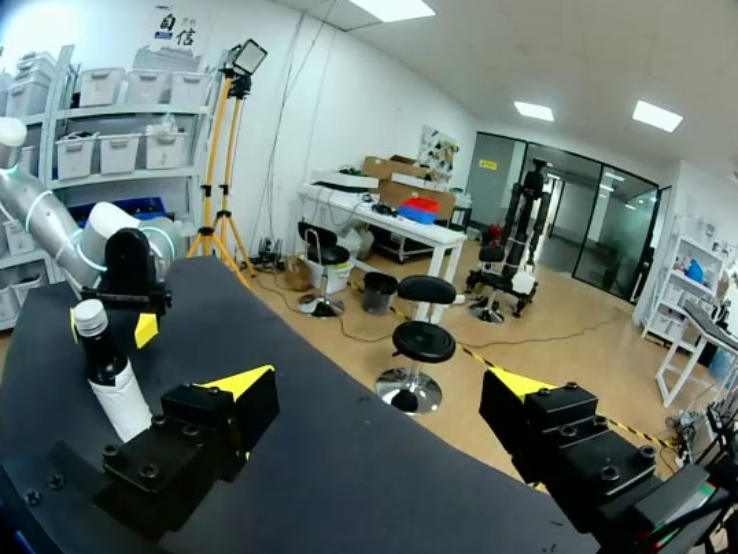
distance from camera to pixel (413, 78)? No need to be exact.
10 ft

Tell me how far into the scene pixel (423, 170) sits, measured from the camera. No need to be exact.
11 ft

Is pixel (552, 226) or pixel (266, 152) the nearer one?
Pixel (266, 152)

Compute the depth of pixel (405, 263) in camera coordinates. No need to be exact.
11 ft

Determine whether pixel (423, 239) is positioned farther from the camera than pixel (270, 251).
Nope

